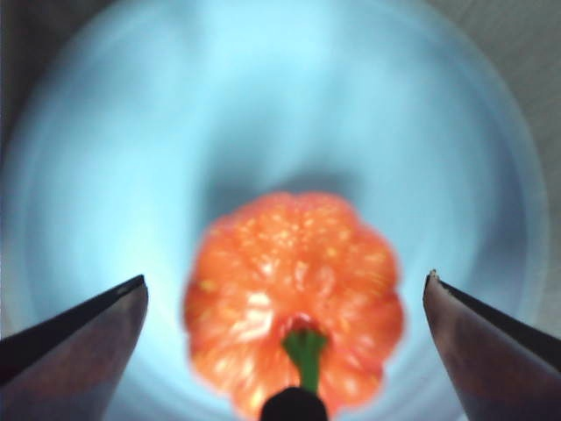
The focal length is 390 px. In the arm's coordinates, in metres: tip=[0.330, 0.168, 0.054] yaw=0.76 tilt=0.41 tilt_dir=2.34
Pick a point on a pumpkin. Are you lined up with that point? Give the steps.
Pumpkin: pixel (294, 299)
Going straight down, the gripper lands at: (287, 285)
Gap right in the image ≈ 0.003 m
Gap up in the image ≈ -0.004 m
Image right, in the arm's axes = (cos(yaw), sin(yaw)) = (cos(0.76), sin(0.76)) = (0.725, 0.689)
Image up, in the arm's axes = (-sin(yaw), cos(yaw)) = (-0.689, 0.725)
Move = gap right × image right + gap up × image up = 0.003 × (0.725, 0.689) + (-0.004) × (-0.689, 0.725) = (0.005, -0.001) m
Target = tip + move = (0.330, 0.168) + (0.005, -0.001) = (0.335, 0.167) m
Length of the move = √(0.005² + (-0.001)²) = 0.005 m
Lined up (within 0.02 m)? 0.005 < 0.02, so yes
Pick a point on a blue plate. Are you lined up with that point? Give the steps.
Blue plate: pixel (263, 114)
Going straight down, the gripper lands at: (287, 285)
Gap right in the image ≈ -0.012 m
Gap up in the image ≈ 0.070 m
Image right, in the arm's axes = (cos(yaw), sin(yaw)) = (cos(0.76), sin(0.76)) = (0.725, 0.689)
Image up, in the arm's axes = (-sin(yaw), cos(yaw)) = (-0.689, 0.725)
Move = gap right × image right + gap up × image up = -0.012 × (0.725, 0.689) + 0.070 × (-0.689, 0.725) = (-0.057, 0.042) m
Target = tip + move = (0.330, 0.168) + (-0.057, 0.042) = (0.273, 0.210) m
Length of the move = √((-0.057)² + 0.042²) = 0.071 m
Lined up (within 0.02 m)? 0.071 ≥ 0.02, so no
